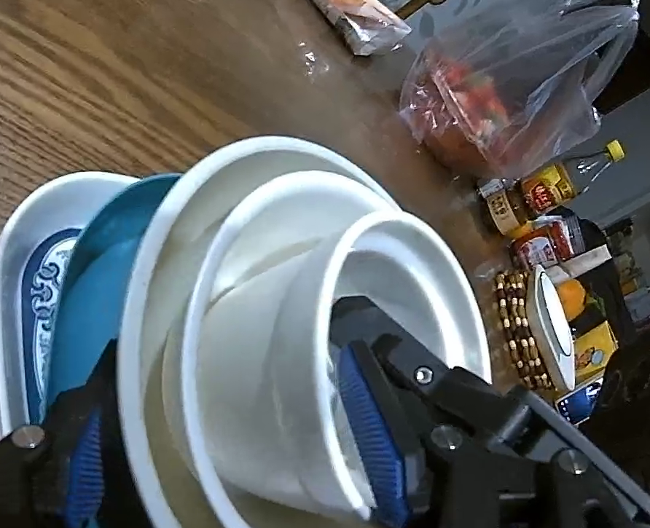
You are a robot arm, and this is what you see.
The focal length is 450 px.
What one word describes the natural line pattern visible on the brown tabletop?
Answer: Woodgrain
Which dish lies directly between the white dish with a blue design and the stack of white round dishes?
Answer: The teal dish lies between them.
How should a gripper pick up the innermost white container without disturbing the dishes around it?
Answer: Grip its rim and lift straight up
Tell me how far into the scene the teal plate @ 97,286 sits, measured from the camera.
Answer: About 11.2 centimetres
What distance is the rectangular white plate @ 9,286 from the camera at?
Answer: About 10.0 centimetres
